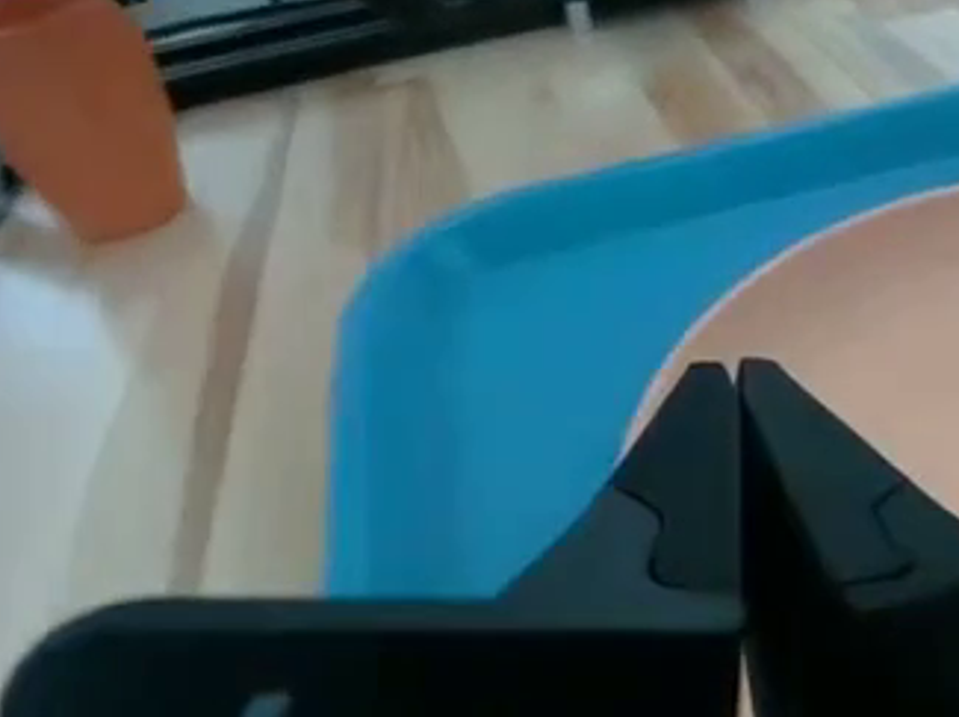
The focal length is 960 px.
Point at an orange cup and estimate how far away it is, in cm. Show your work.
Pixel: (45, 51)
Endpoints: (4, 151), (151, 59)
Apparent size = √((151 - 4)² + (151 - 59)²) = 173 px
True size ≈ 7.1 cm
Depth = focal length × true size / apparent size = 960 × 7.1 / 173 = 39.4 cm
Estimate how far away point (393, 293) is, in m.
0.318
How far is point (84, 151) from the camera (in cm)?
40.5
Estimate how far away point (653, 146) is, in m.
0.424
